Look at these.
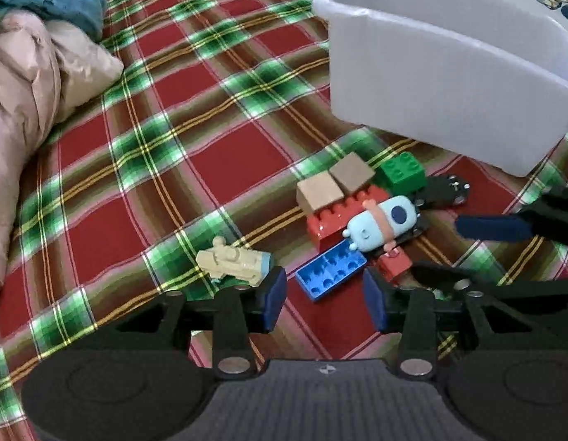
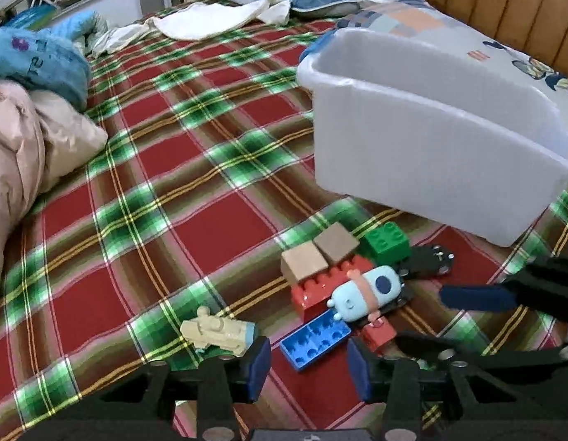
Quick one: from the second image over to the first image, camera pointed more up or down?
down
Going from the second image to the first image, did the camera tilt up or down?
down
